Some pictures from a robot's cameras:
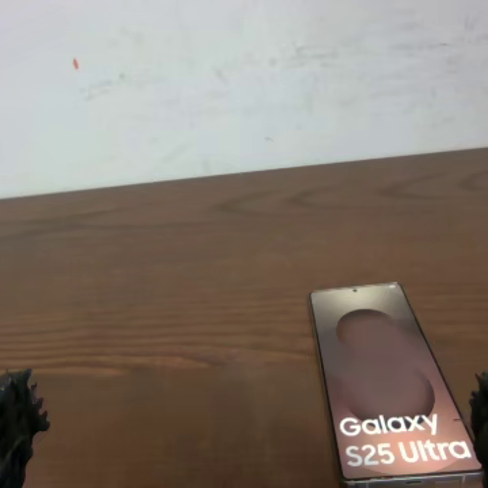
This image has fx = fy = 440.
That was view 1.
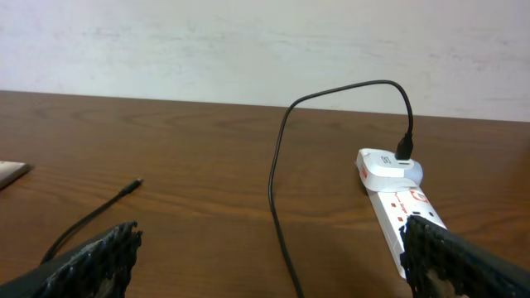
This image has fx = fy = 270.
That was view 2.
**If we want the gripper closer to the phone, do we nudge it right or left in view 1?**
right

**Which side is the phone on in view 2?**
left

